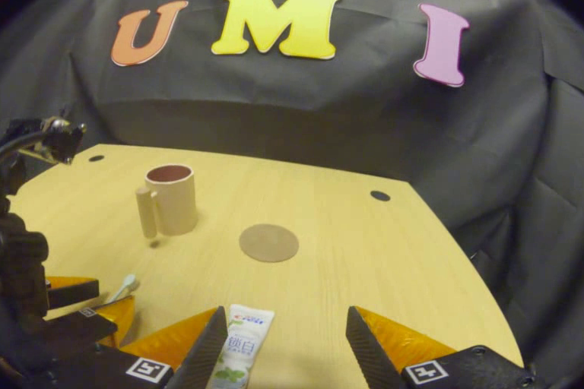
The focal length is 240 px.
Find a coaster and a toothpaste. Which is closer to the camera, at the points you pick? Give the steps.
Coaster: pixel (268, 241), depth ≈ 35.8 cm
Toothpaste: pixel (250, 321), depth ≈ 22.0 cm
Depths: 22.0 < 35.8
Closer: toothpaste
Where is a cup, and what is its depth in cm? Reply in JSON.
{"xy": [166, 195], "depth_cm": 29.8}
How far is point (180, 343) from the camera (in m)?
0.094
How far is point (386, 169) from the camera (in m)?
0.663
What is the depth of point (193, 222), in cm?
35.4
